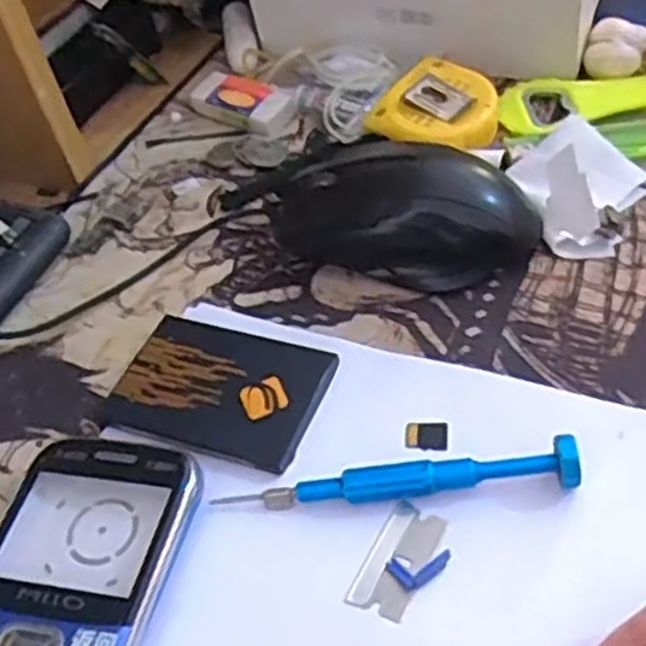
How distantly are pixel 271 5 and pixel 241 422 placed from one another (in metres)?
0.253

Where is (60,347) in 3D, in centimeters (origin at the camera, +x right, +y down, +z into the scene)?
(-10.7, 1.0, 35.8)

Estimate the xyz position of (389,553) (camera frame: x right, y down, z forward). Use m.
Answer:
(0.021, 0.073, 0.270)

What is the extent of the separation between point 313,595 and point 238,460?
57mm

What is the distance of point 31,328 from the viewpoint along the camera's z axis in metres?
0.363

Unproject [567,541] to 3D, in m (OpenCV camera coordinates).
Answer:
(0.077, 0.069, 0.265)

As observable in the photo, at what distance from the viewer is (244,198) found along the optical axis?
0.401 meters

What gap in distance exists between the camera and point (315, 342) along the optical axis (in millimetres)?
333

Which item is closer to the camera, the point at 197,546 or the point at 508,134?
the point at 197,546

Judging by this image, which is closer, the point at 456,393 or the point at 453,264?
the point at 456,393

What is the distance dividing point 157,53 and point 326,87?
13.0cm

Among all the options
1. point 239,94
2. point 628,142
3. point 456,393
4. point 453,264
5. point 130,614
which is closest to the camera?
point 130,614

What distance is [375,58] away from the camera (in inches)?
17.87

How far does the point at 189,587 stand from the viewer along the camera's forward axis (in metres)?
0.274

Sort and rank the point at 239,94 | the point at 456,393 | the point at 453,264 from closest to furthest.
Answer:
1. the point at 456,393
2. the point at 453,264
3. the point at 239,94

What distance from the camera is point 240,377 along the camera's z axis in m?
0.322

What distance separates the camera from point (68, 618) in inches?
10.17

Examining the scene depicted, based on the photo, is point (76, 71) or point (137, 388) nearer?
point (137, 388)

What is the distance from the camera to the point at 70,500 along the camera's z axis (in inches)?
11.77

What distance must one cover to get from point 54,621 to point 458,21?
328 millimetres

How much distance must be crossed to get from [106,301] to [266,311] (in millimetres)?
71

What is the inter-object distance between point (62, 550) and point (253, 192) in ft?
0.611

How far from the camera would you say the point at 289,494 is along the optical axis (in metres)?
0.287
